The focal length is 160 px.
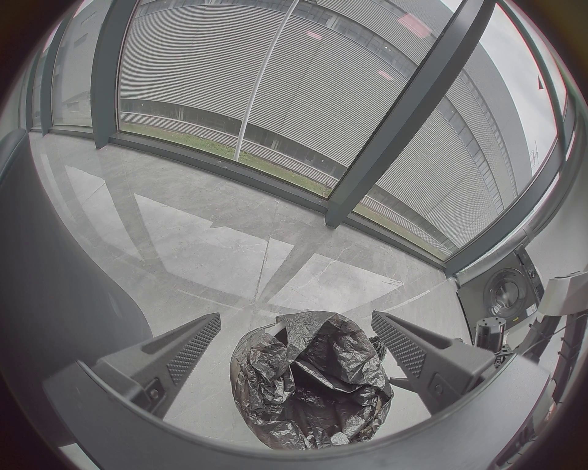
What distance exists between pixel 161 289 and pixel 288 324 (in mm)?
380

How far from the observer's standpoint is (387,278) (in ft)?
2.512

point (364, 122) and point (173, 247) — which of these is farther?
point (364, 122)

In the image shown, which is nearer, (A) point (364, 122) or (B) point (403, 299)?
(A) point (364, 122)

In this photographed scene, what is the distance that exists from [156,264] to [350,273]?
0.727 metres

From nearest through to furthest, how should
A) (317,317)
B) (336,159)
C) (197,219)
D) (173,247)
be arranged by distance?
(317,317), (173,247), (197,219), (336,159)

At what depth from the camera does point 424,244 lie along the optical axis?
1.088 m

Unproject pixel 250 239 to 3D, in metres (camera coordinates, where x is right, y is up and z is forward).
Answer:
(-0.160, -0.014, 0.573)

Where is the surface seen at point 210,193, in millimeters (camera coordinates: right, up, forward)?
(-358, 181, 623)

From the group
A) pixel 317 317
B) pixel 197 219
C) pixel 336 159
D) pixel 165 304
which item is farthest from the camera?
pixel 336 159

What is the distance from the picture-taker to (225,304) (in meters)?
0.402

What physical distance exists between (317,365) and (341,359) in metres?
0.060

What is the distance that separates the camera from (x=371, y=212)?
0.918 m

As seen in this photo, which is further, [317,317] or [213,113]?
[213,113]

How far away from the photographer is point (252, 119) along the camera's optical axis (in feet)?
1.937

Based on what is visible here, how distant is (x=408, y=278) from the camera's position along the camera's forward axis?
0.862 metres

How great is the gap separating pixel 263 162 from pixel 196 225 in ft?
1.486

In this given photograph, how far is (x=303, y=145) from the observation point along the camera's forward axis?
2.197 ft

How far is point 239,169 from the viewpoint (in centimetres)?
72.9

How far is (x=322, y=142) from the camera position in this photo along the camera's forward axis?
25.64 inches

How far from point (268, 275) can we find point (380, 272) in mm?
608

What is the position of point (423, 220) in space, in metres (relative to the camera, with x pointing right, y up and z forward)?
(0.897, 0.101, 0.910)

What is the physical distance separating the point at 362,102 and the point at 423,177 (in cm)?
52.2
